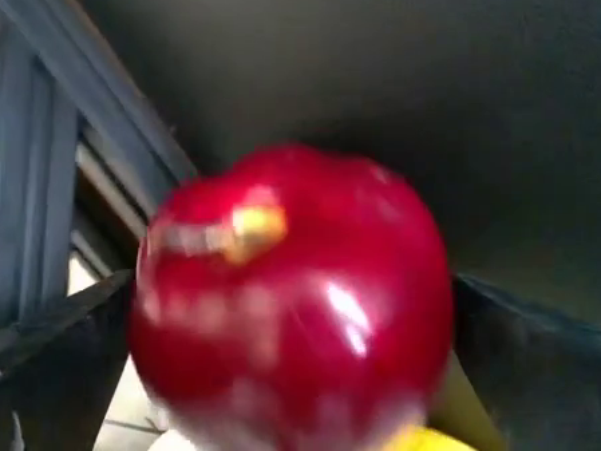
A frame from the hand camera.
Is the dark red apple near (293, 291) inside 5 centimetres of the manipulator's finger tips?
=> Yes
